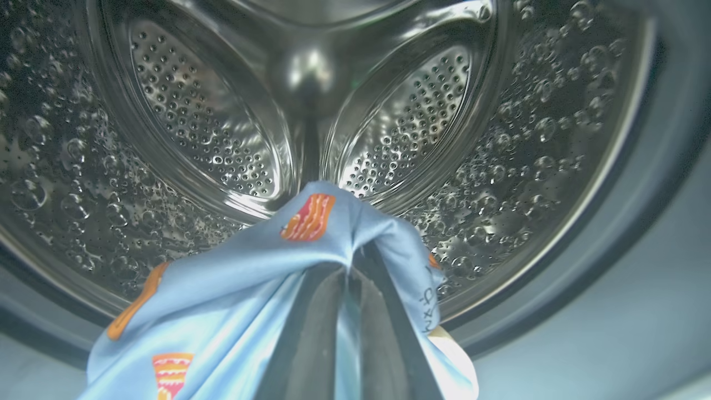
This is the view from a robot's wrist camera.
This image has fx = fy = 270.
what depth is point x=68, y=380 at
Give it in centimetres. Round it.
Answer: That's 14cm.
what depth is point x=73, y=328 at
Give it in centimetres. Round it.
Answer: That's 16cm.
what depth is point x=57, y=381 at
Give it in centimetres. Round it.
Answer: That's 14cm.
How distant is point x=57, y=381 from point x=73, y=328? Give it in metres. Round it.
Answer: Roughly 0.03m.
